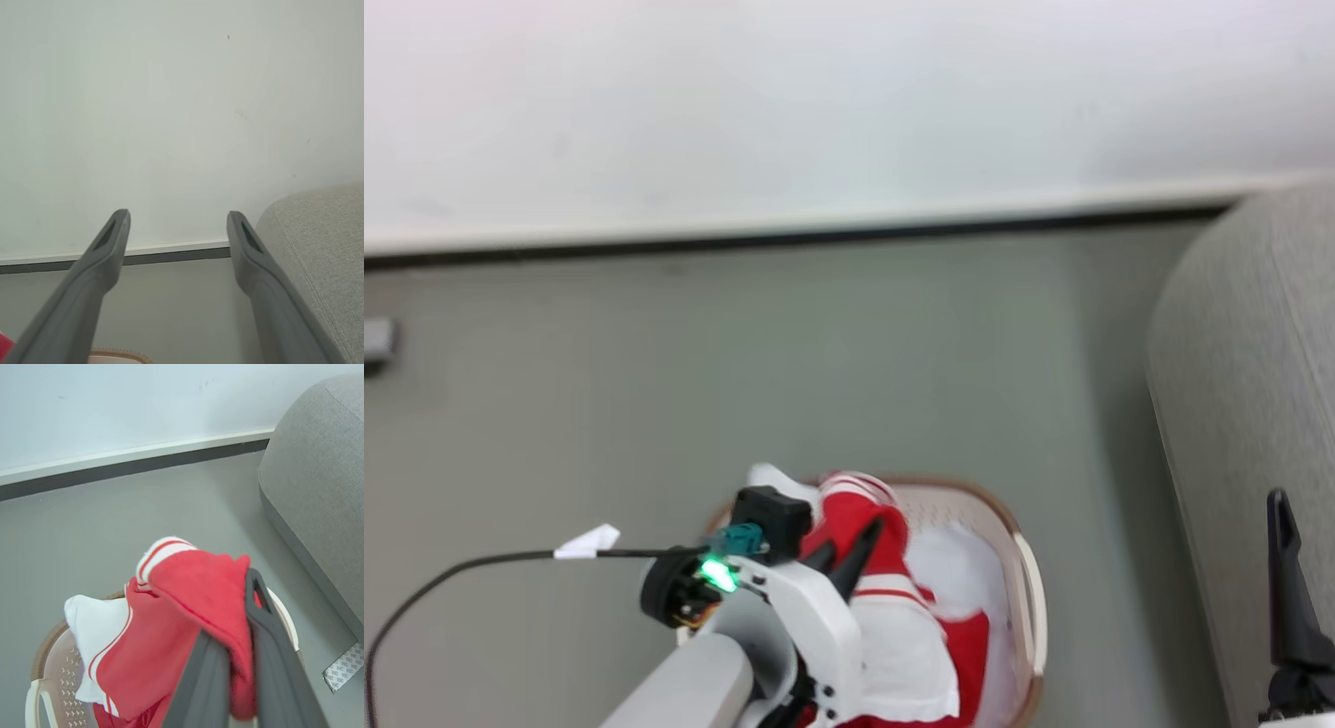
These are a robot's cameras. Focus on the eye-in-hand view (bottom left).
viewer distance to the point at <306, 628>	47 cm
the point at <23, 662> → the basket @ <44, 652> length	17 cm
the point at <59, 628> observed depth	31 cm
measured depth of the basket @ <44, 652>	30 cm
